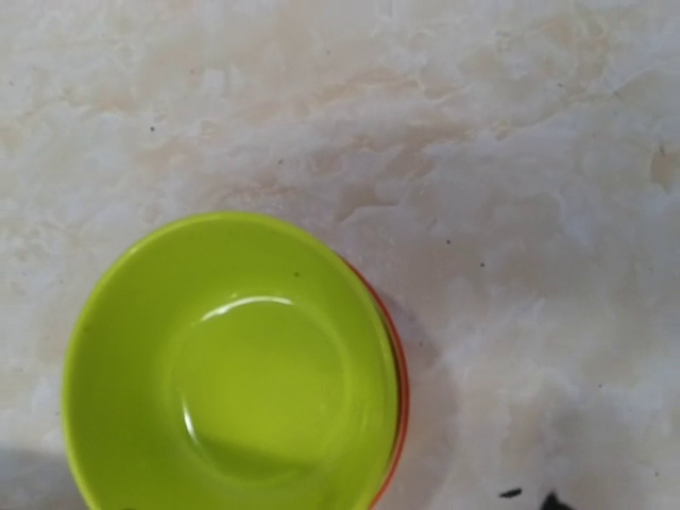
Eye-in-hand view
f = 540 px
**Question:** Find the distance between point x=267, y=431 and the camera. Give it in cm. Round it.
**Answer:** About 19 cm.

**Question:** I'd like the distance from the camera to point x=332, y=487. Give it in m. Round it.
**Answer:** About 0.17 m.

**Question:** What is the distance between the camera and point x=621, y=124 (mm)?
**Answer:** About 229 mm.

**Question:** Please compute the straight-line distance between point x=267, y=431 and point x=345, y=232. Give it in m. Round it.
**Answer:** About 0.09 m.

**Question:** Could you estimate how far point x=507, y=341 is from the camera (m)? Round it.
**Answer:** About 0.22 m.

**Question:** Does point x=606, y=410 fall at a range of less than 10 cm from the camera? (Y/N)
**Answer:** N.

